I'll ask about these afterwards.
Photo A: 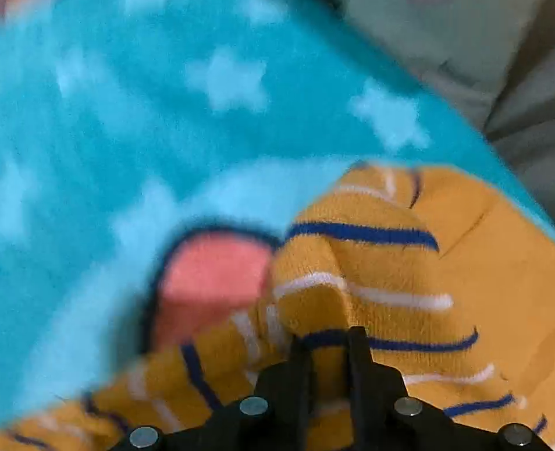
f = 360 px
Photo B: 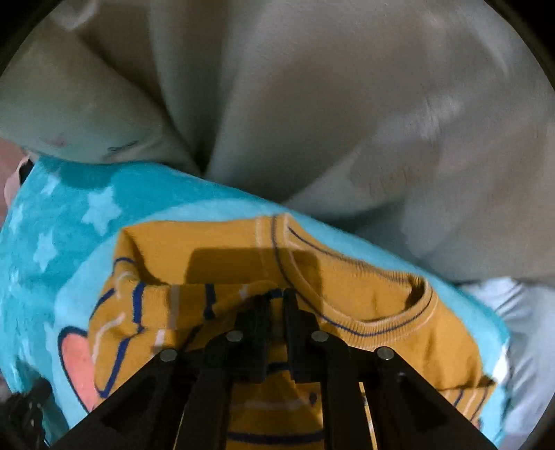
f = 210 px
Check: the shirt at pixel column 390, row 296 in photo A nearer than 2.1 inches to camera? no
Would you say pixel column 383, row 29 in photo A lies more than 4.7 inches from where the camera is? yes
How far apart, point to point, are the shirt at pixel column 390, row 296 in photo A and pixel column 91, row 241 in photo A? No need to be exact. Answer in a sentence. From the shirt at pixel column 390, row 296 in photo A to pixel column 91, row 241 in photo A it is 5 inches.
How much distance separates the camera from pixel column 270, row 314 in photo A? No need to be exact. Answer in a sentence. Along the camera's viewing axis, pixel column 270, row 314 in photo A is 5 inches out.
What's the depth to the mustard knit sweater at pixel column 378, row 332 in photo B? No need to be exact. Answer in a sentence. The camera sees the mustard knit sweater at pixel column 378, row 332 in photo B at a depth of 4 inches.
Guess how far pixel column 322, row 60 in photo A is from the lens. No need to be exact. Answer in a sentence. The z-distance from the camera to pixel column 322, row 60 in photo A is 9 inches.
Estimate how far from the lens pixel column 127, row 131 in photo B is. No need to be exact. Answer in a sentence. Pixel column 127, row 131 in photo B has a depth from the camera of 5 inches.
